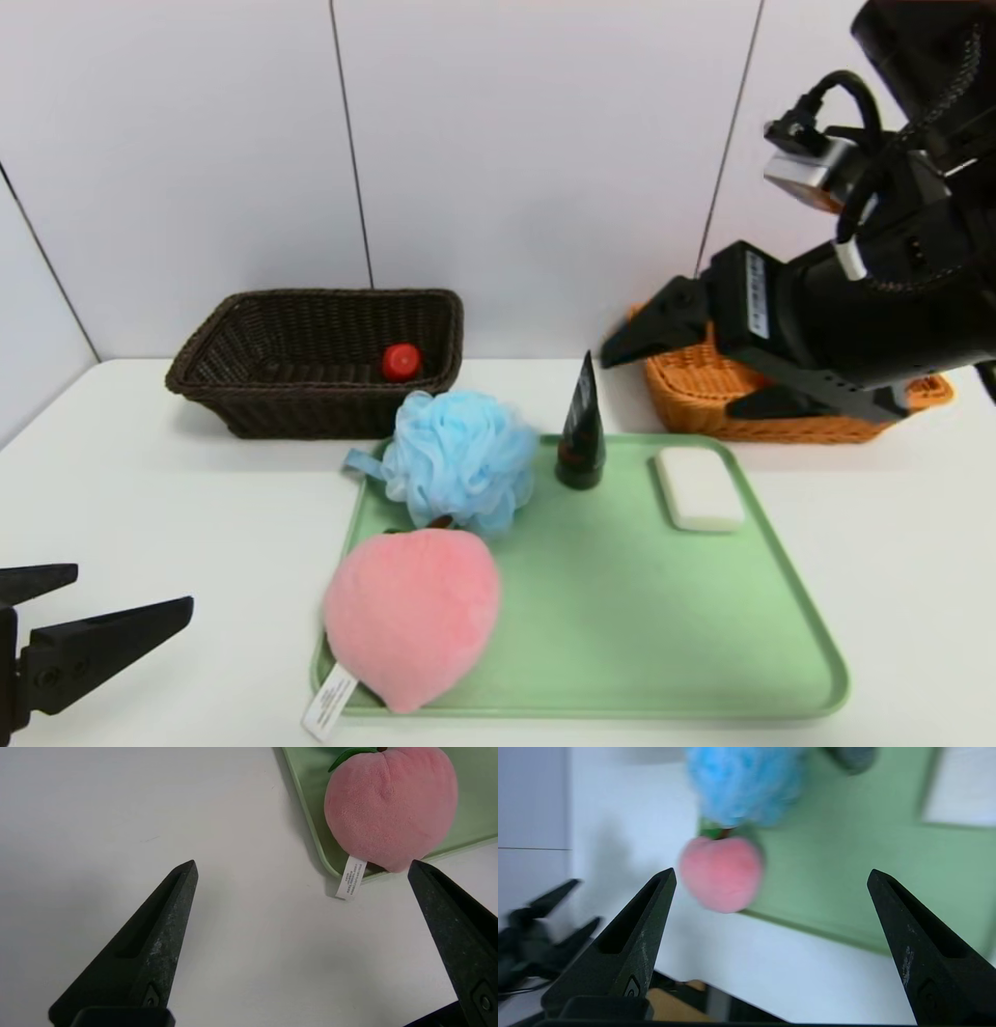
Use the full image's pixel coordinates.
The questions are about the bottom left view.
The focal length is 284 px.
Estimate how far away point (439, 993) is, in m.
0.280
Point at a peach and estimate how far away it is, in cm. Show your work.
Pixel: (390, 804)
Edges: (328, 824), (457, 795)
Apparent span = √((457 - 328)² + (824 - 795)²) = 132 px
Physical span ≈ 11.0 cm
Depth = focal length × physical span / apparent span = 284 × 11.0 / 132 = 23.7 cm
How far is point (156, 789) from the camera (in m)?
0.269
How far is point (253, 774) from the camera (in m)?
0.290
